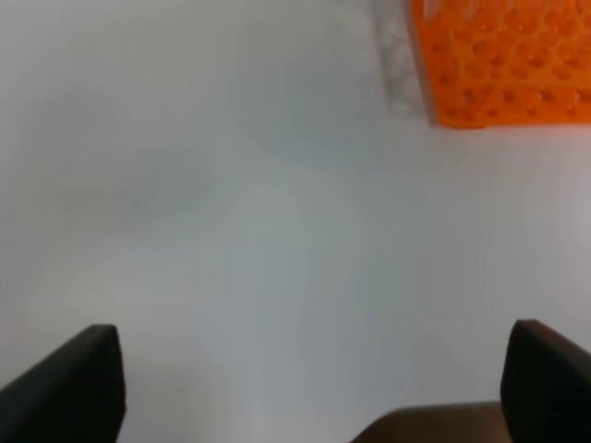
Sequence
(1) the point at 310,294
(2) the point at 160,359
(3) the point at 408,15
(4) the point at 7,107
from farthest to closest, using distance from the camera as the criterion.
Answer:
(3) the point at 408,15
(4) the point at 7,107
(1) the point at 310,294
(2) the point at 160,359

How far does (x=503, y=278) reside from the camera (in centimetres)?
39.1

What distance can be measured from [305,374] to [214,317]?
6.5cm

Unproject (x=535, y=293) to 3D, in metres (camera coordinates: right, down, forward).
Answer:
(0.161, 0.047, 0.388)

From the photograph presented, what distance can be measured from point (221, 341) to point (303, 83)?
22.7 cm

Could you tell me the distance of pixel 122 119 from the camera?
412 mm

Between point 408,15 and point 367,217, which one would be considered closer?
point 367,217

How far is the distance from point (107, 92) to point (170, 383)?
0.227m

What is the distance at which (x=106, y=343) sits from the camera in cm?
11.2

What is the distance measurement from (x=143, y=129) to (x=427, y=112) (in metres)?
0.225

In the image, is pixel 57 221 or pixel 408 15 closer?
pixel 57 221

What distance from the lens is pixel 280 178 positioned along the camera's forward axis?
406mm

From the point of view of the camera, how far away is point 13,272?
1.119 ft

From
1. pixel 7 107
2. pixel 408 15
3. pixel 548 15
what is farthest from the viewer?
pixel 408 15

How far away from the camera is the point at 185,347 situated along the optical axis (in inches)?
13.09

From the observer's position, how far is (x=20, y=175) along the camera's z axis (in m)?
0.376

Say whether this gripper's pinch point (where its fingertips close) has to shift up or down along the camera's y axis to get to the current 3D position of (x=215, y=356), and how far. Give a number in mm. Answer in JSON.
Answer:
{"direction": "down", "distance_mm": 48}

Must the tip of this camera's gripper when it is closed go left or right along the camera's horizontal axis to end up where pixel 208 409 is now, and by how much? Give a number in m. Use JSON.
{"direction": "left", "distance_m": 0.055}

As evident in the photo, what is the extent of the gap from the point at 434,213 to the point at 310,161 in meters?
0.099

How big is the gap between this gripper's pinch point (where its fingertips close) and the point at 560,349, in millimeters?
49

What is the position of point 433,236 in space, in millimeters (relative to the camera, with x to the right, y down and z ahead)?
(94, 8, 399)

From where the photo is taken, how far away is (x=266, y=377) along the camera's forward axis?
1.084 ft

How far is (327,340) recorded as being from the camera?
348mm

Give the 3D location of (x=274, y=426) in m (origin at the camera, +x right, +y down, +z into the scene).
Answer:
(-0.015, 0.113, 0.316)

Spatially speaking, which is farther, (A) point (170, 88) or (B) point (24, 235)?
(A) point (170, 88)

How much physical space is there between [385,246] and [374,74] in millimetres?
167

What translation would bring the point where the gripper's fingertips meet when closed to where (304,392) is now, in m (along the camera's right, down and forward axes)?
(-0.001, 0.068, 0.205)
